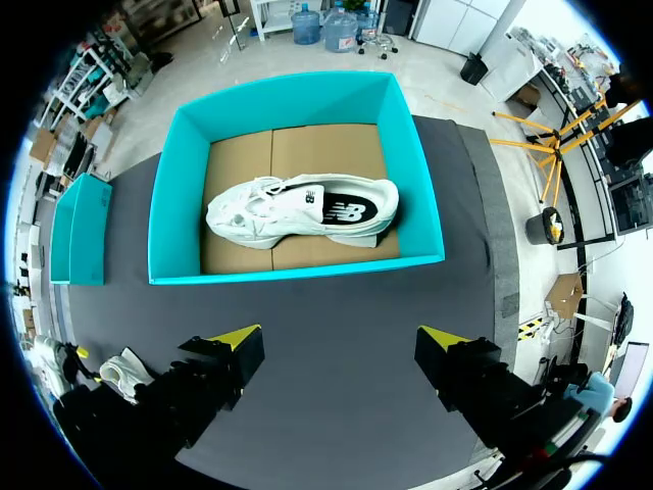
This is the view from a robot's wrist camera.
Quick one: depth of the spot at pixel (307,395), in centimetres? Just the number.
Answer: 32.1
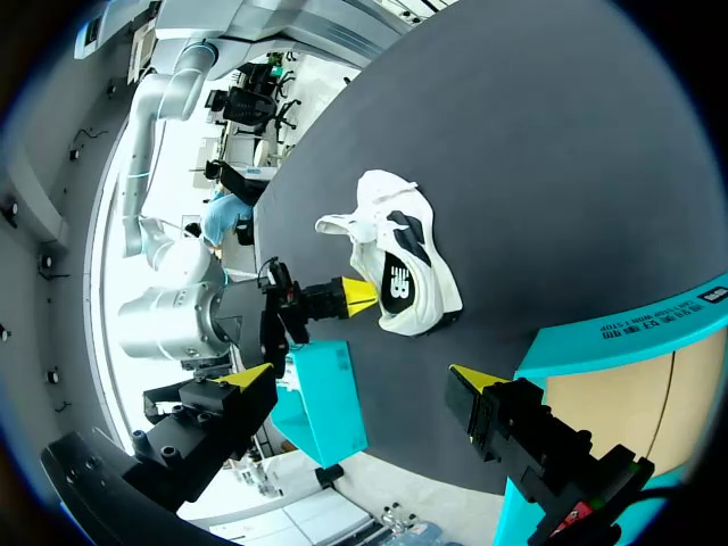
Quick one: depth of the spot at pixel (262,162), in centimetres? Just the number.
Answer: 224.3
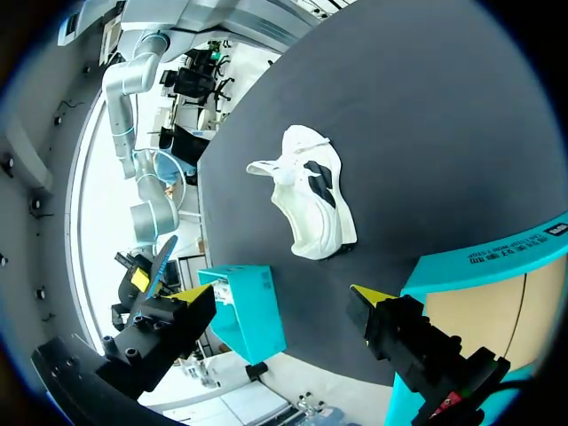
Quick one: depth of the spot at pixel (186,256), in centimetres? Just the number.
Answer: 282.7
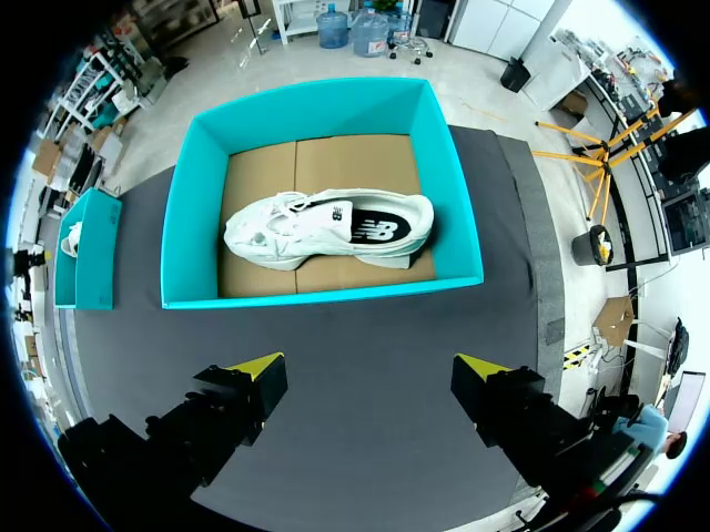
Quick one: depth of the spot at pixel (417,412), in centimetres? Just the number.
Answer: 33.1
